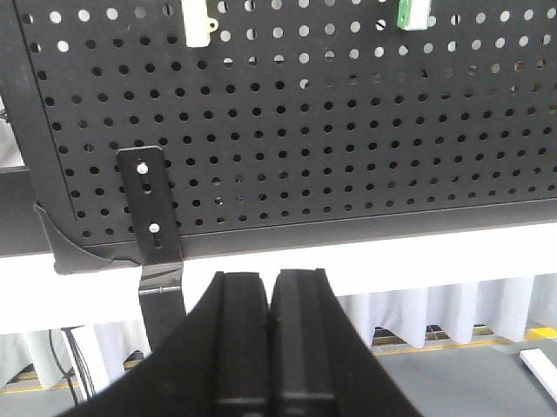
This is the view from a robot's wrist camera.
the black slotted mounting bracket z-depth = 31.0 cm
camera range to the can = Not in frame
